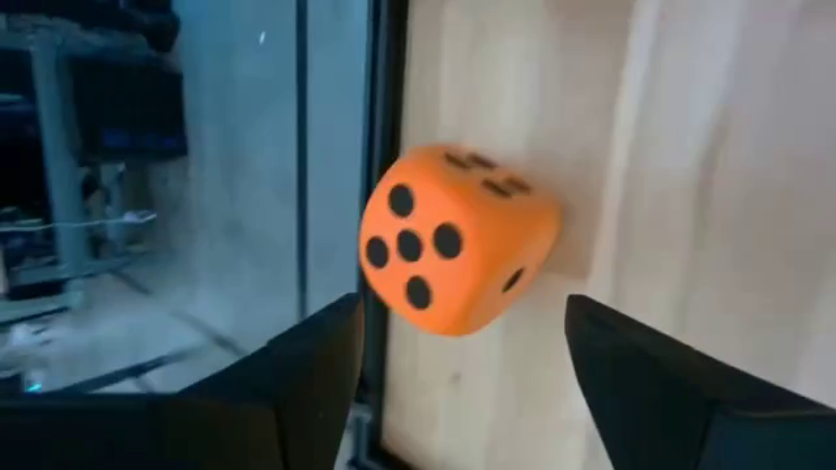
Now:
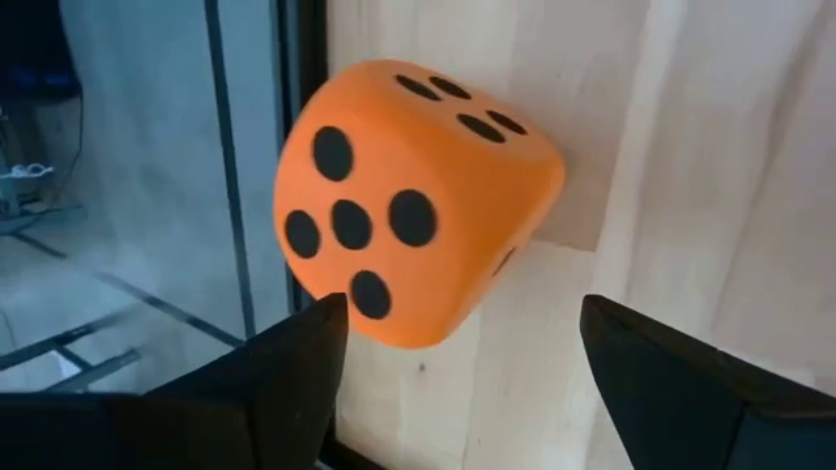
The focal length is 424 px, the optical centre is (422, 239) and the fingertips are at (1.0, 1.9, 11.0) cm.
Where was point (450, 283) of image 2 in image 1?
[470, 285]
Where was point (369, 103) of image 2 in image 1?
[425, 169]
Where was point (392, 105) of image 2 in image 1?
[440, 171]
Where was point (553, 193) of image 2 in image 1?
[549, 232]
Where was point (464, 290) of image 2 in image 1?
[481, 290]
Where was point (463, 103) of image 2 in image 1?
[487, 173]
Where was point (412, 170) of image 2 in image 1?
[450, 209]
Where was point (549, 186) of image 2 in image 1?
[545, 227]
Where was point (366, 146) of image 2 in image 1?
[422, 195]
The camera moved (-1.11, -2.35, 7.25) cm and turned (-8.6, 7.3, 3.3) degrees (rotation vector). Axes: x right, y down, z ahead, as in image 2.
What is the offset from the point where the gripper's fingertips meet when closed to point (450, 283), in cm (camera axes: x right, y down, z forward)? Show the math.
Match in image 1: (470, 285)
Lens distortion: small
Without the rotation = (470, 285) rotated by (8.6, -7.3, -3.3) degrees = (416, 220)
Shift in y = 220 − 283 = -63 px
Pixels from centre = 220 − 239 = -19 px
Depth = (focal length × move down − pixels from centre × move ahead) ÷ shift = (424 × (-2.35) − (-19) × 7.25) ÷ (-63) = (-996.4 − (-137.75)) ÷ (-63) = -858.65 ÷ (-63) = 13.6 cm
Right of the camera = (x − centre x) × depth ÷ focal length = (450 − 422) × 13.6 ÷ 424 = 0.9 cm
Down from the camera = (y − centre y) × depth ÷ focal length = (283 − 239) × 13.6 ÷ 424 = 1.4 cm
From the fingertips = (right, down, depth) − fingertips = (0.9, 1.4, 13.6) − (1.0, 1.9, 11.0) = (-0.1, -0.5, 2.6) cm
Is that point where the fingertips would close? no
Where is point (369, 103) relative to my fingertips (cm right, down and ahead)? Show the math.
Match in image 1: (425, 169)
Lens distortion: small
Without the rotation = (425, 169) rotated by (8.6, -7.3, -3.3) degrees = (364, 102)
Shift in x = 364 − 369 = -5 px, too small to triangulate
Depth ≈ 13.3 cm
Right of the camera = (x − centre x) × depth ÷ focal length = (369 − 422) × 13.3 ÷ 424 = -1.7 cm
Down from the camera = (y − centre y) × depth ÷ focal length = (103 − 239) × 13.3 ÷ 424 = -4.3 cm
From the fingertips = (right, down, depth) − fingertips = (-1.7, -4.3, 13.3) − (1.0, 1.9, 11.0) = (-2.7, -6.2, 2.3) cm
Is that point where the fingertips would close? no
